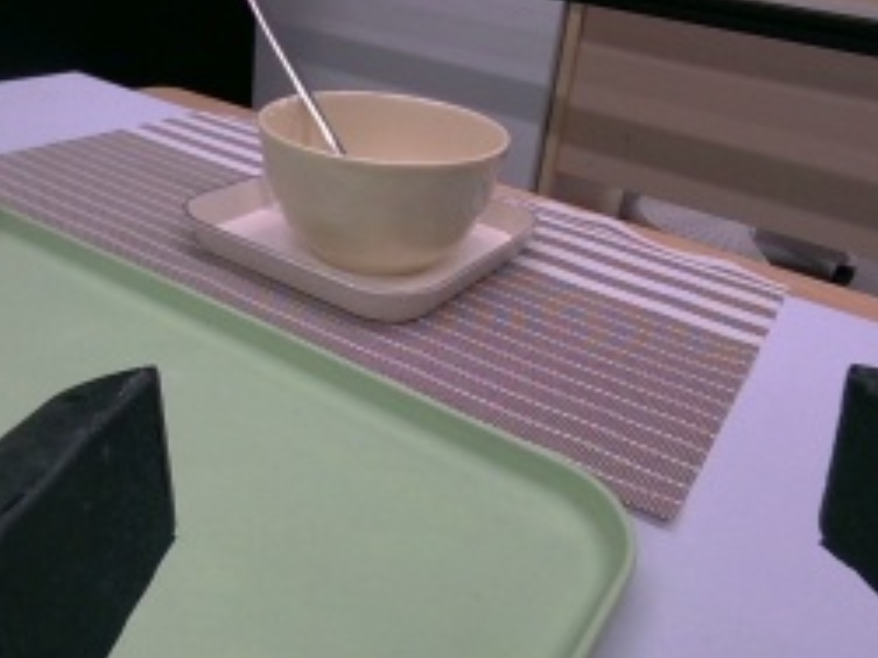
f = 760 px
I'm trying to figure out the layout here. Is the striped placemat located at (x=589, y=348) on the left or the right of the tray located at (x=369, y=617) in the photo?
right
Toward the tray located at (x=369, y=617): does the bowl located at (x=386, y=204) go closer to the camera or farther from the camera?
closer
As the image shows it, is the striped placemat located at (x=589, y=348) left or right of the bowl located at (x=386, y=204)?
right
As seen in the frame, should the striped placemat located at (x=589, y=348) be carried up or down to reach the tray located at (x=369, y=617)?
down
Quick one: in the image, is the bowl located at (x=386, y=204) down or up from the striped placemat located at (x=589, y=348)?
up
